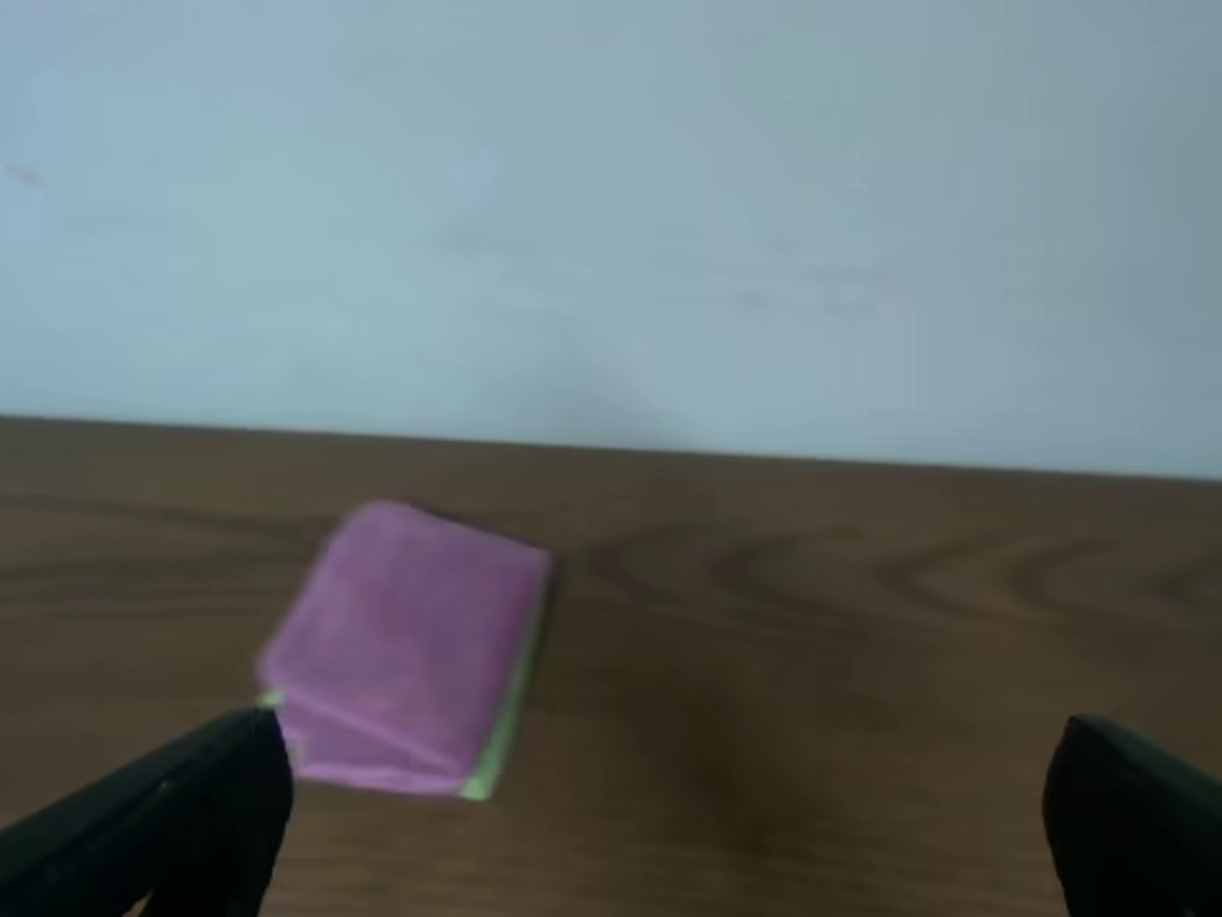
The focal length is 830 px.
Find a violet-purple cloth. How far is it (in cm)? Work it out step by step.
Position in the image: (390, 661)
Edge pixels: (351, 786), (440, 521)
Apparent size = √((440 - 351)² + (786 - 521)²) = 280 px
Actual size ≈ 15.1 cm
Distance from the camera = focal length × actual size / apparent size = 830 × 15.1 / 280 = 44.8 cm
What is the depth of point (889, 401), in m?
0.618
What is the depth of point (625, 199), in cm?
51.9
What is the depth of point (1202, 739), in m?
0.502
